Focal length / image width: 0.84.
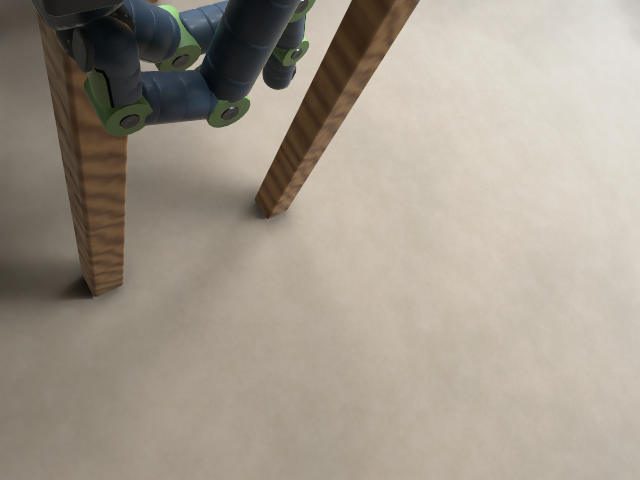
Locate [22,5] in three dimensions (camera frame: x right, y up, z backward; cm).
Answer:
(-56.7, 44.7, -103.3)

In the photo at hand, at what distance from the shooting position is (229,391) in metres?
0.89

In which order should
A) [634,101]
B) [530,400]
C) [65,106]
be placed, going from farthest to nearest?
1. [634,101]
2. [530,400]
3. [65,106]

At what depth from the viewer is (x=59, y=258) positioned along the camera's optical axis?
878mm

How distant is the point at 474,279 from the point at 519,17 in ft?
2.80

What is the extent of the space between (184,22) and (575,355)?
1.17m

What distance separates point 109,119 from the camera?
0.15 meters

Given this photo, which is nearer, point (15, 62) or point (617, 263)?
point (15, 62)

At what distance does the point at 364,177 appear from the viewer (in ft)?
3.75

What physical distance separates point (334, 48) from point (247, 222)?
434 millimetres

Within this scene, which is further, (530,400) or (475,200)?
(475,200)

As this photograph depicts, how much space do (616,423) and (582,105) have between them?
834mm

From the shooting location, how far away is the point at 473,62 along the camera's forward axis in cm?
139.7

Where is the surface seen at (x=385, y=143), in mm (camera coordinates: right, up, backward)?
(144, 213, -1196)

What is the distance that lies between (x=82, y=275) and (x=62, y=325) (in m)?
0.09

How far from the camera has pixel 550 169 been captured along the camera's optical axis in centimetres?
133.8

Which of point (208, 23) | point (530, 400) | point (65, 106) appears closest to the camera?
point (208, 23)

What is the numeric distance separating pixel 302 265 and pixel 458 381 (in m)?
0.37

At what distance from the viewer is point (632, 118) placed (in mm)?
1528

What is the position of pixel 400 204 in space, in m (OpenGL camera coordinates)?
(0.170, 0.075, -1.145)

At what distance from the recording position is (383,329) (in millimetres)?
1020

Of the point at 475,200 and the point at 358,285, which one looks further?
the point at 475,200

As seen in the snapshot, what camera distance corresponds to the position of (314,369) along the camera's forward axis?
0.95 m
